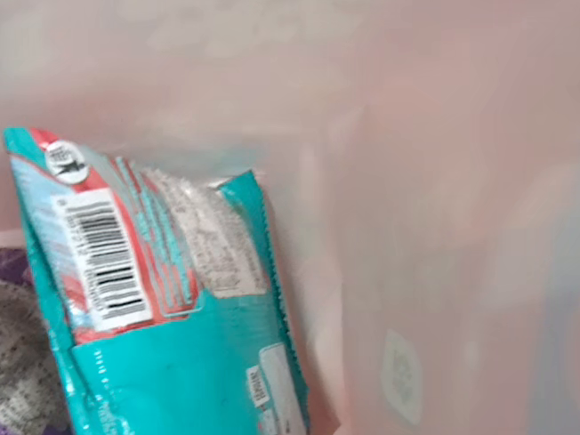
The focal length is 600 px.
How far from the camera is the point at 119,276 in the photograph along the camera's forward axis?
0.160 meters

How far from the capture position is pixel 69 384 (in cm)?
14.1

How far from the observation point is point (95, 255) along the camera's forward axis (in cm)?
15.7

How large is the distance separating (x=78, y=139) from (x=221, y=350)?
0.263ft

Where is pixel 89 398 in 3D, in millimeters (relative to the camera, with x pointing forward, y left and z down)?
(144, 52, 43)

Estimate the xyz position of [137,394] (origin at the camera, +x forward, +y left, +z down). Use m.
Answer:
(0.152, 0.041, 0.045)

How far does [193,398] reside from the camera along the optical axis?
16.8 centimetres

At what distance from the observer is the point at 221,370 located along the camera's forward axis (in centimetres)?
18.2

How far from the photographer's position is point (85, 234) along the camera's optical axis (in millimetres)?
157

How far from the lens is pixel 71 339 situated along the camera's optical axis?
0.471 ft

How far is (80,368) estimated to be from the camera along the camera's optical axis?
14.3 centimetres

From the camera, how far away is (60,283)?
5.78 inches

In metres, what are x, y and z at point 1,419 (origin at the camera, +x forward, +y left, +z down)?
(0.153, 0.081, 0.053)
